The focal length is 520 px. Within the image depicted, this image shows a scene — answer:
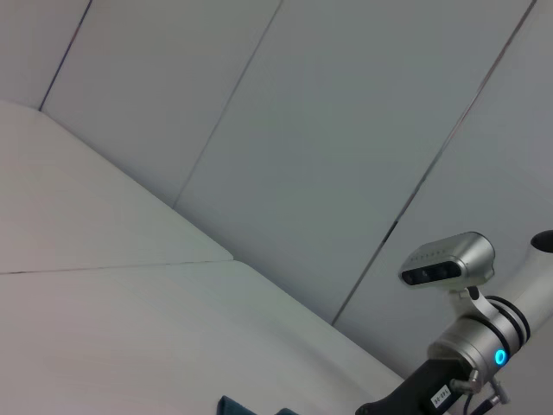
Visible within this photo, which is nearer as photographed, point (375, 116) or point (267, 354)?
point (267, 354)

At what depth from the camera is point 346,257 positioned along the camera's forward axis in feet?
2.939

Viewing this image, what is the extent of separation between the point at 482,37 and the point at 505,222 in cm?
29.0

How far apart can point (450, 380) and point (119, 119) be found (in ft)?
2.753

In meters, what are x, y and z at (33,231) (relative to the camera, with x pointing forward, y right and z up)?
(0.615, -0.275, -0.023)

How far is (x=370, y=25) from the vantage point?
895 mm

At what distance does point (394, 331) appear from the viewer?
0.858 meters

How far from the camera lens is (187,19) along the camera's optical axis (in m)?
1.034

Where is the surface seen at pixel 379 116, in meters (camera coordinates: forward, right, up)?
(0.885, 0.183, 0.159)

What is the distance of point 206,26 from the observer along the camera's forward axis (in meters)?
1.019

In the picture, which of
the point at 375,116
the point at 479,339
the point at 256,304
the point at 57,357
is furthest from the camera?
the point at 375,116

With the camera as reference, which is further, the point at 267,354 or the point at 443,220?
the point at 443,220

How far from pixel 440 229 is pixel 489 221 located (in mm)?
73

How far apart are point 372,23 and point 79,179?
1.822ft

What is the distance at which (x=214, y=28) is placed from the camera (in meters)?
1.011

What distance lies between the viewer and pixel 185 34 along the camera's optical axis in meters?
1.036

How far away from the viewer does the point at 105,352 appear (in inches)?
18.52

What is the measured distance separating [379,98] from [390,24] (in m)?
0.122

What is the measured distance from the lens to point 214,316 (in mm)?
660

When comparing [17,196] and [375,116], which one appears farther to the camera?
[375,116]

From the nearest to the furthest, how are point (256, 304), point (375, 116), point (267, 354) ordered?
point (267, 354), point (256, 304), point (375, 116)

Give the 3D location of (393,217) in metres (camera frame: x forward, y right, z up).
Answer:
(0.869, 0.203, -0.011)

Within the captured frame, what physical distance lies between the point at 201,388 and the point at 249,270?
1.375ft
